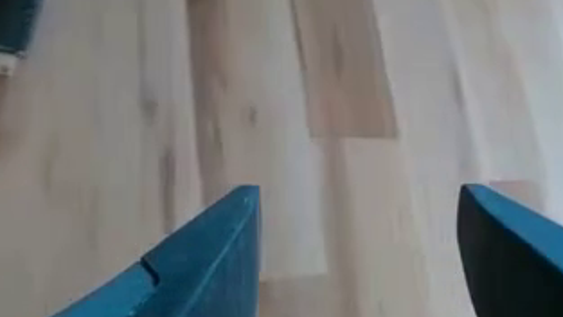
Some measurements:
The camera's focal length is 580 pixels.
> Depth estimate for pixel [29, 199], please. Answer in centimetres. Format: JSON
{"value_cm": 16.9}
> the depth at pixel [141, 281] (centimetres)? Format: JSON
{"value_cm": 7.0}
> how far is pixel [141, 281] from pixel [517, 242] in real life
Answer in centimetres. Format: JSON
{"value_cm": 5.0}
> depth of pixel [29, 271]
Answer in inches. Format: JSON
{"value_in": 6.5}
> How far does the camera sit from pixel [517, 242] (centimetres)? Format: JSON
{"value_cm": 8.1}
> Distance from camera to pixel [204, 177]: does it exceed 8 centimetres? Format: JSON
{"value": true}
